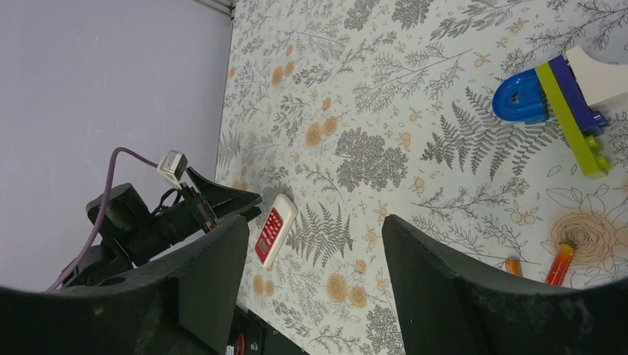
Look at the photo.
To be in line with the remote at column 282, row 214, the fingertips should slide 5.8 centimeters to the left.
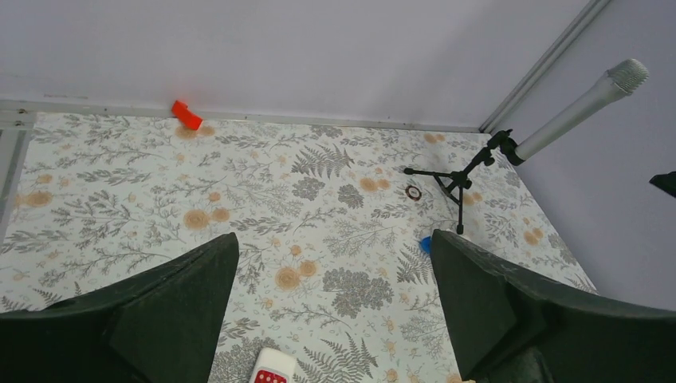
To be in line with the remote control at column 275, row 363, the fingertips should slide 8.6 centimeters to the left.
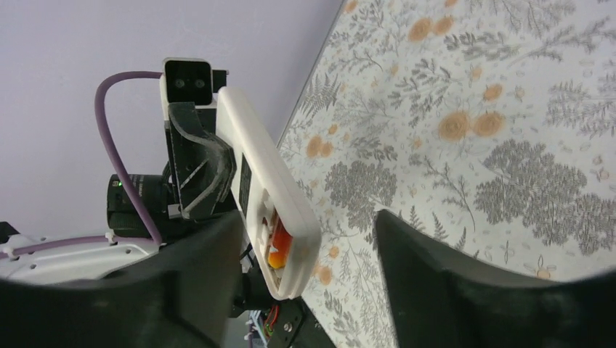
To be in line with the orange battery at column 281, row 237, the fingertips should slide 1.2 centimeters to the left.
